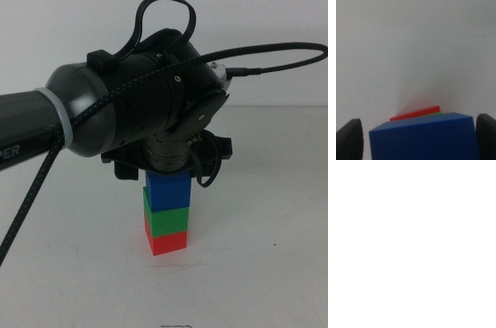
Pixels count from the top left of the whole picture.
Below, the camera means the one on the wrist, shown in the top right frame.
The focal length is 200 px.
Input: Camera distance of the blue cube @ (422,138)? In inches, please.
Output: 3.7 in.
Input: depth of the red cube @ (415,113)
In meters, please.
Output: 0.241 m.
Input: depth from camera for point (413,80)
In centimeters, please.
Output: 25.2 cm.
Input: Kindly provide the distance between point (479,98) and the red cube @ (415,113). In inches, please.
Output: 3.2 in.
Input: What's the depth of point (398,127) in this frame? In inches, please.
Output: 3.8 in.
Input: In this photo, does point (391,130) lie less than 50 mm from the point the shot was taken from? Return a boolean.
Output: False
